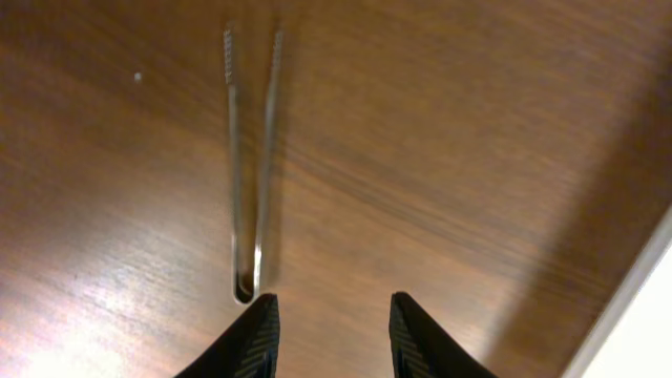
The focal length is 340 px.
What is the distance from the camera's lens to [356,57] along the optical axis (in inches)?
10.36

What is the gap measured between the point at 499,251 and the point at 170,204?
0.924 ft

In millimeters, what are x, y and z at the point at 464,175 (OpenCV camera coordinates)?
(100, -11, 268)

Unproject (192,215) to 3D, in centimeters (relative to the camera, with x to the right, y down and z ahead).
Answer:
(-12.7, 2.3, 29.9)

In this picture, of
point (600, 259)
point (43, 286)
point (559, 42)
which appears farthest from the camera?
point (43, 286)

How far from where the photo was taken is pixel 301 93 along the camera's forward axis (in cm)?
27.2

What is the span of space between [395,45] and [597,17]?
0.143 metres

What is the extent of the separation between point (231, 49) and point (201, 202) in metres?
0.130

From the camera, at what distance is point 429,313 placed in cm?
28.8

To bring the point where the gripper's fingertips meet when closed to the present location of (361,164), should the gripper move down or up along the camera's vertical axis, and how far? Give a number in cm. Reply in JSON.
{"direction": "up", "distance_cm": 5.4}

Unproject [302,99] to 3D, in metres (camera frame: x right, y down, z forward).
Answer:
(-0.028, -0.073, 0.273)

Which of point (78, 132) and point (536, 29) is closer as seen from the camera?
point (536, 29)

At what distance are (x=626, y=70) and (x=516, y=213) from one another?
0.127 meters

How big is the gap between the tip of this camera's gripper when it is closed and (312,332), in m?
0.230

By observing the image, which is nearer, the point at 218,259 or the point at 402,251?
the point at 402,251

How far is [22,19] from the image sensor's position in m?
0.289

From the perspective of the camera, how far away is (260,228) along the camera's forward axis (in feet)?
0.963

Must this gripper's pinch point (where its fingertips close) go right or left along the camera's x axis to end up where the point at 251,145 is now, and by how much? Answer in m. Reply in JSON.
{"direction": "left", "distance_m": 0.070}

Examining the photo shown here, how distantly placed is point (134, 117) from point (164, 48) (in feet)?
0.208

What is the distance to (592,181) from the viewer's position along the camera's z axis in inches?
10.13

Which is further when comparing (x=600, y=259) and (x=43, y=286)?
(x=43, y=286)

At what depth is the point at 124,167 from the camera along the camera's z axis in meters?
0.300

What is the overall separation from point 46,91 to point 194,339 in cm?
25.9

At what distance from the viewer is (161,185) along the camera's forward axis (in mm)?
298

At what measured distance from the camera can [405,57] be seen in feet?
0.850

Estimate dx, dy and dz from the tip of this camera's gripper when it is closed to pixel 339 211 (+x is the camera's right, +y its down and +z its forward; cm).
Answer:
(0.3, -1.6, 18.8)

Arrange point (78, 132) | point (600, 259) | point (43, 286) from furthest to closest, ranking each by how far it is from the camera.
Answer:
point (43, 286)
point (78, 132)
point (600, 259)
